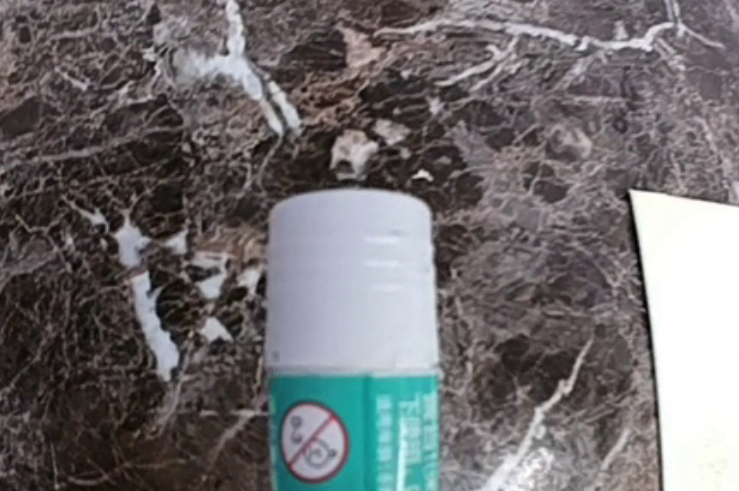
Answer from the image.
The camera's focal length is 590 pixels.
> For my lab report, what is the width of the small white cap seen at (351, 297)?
2.2 centimeters
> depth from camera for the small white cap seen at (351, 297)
7.3 centimeters
